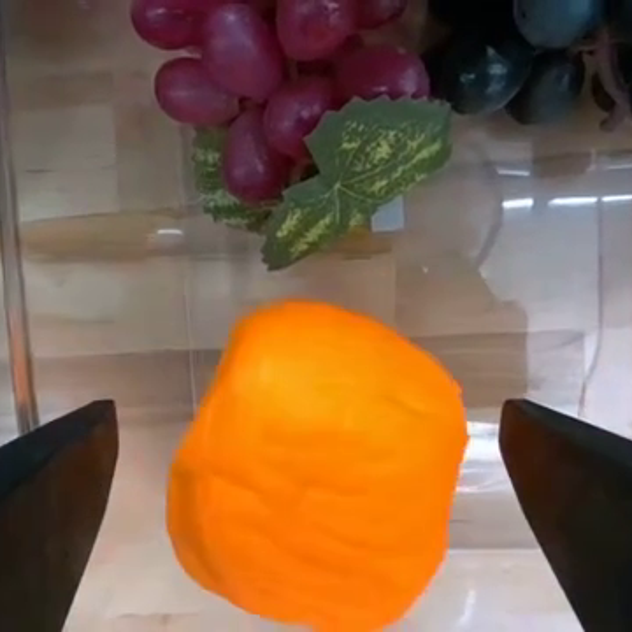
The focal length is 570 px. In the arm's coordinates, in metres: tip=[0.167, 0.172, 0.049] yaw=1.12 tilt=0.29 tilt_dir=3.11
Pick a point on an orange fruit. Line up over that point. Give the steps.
Orange fruit: at (320, 466)
Going straight down, the gripper lands at: (313, 420)
Gap right in the picture ≈ 0.002 m
Gap up in the picture ≈ -0.008 m
Picture right, in the arm's axes = (cos(yaw), sin(yaw)) = (cos(1.12), sin(1.12)) = (0.436, 0.900)
Picture up, in the arm's axes = (-sin(yaw), cos(yaw)) = (-0.900, 0.436)
Move = gap right × picture right + gap up × picture up = 0.002 × (0.436, 0.900) + (-0.008) × (-0.900, 0.436) = (0.008, -0.002) m
New position = tip + move = (0.167, 0.172) + (0.008, -0.002) = (0.175, 0.170) m
Length of the move = √(0.008² + (-0.002)²) = 0.008 m
Lined up before moving (within 0.02 m)? 0.008 < 0.02, so yes
